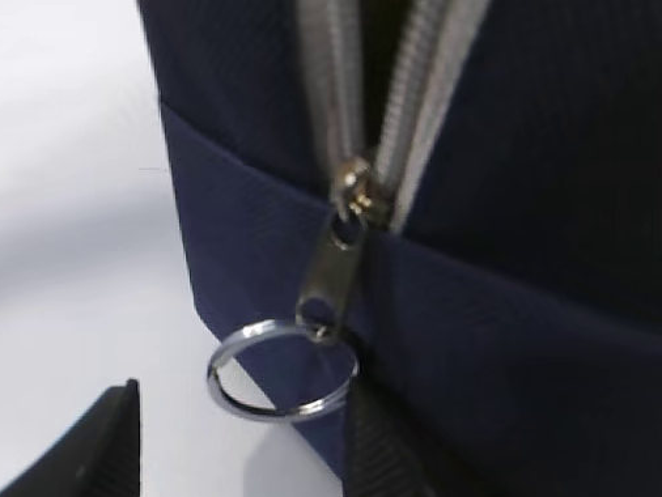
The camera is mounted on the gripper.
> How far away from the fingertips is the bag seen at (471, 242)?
58 mm.
